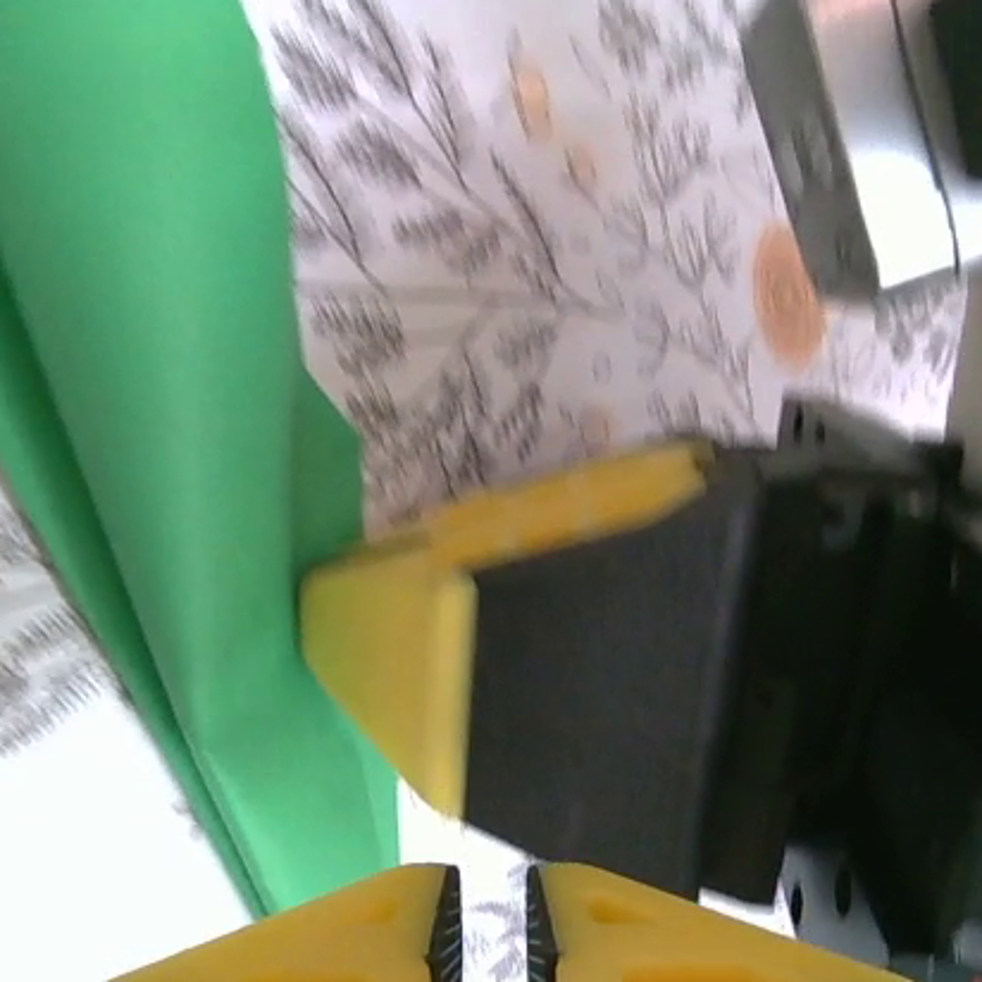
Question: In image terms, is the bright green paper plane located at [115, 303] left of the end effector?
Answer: yes

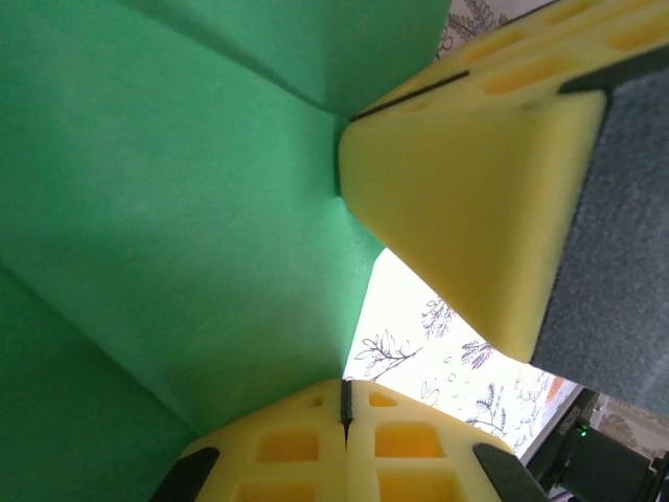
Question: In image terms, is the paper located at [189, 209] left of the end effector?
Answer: yes

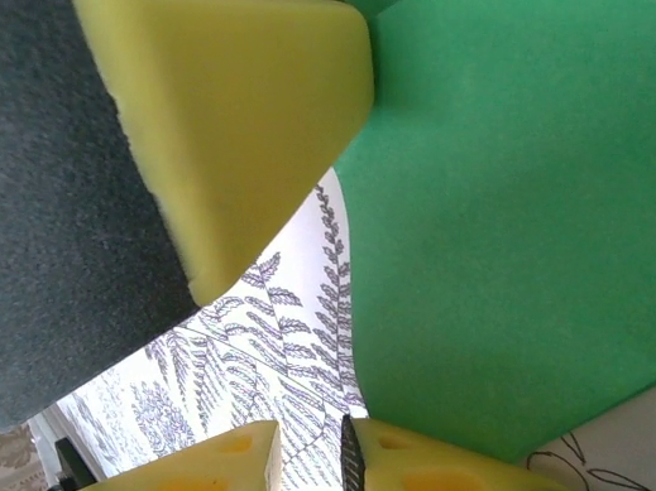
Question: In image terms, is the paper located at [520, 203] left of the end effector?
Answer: no

